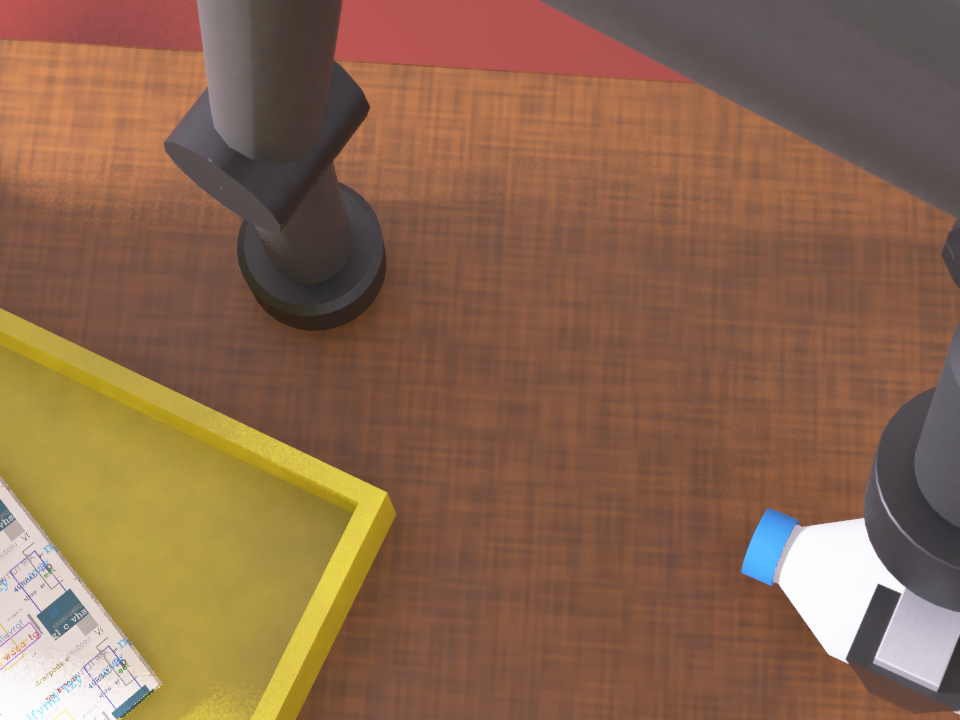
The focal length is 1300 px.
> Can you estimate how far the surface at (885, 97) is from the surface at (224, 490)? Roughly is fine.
17 in
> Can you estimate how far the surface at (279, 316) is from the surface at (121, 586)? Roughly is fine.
6 in
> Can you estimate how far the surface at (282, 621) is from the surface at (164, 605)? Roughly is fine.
2 in
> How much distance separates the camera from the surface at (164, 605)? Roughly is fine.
24 in
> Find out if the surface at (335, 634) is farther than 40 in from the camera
No
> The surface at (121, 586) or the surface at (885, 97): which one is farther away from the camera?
The surface at (121, 586)
